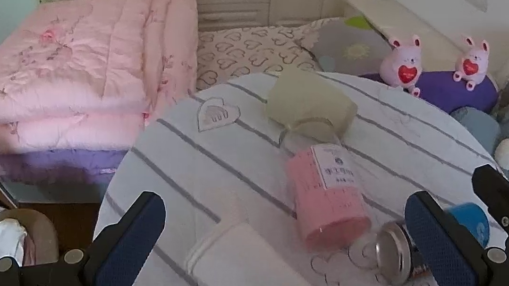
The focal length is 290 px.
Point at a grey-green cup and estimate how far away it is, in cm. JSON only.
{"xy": [311, 102], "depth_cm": 34.5}
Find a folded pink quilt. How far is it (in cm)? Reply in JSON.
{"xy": [68, 78], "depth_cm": 66.3}
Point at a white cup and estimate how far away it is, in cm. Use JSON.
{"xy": [250, 274], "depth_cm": 19.2}
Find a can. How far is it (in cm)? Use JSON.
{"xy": [403, 250], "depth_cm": 21.3}
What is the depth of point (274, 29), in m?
1.570
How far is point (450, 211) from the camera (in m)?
0.239
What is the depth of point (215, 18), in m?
1.888
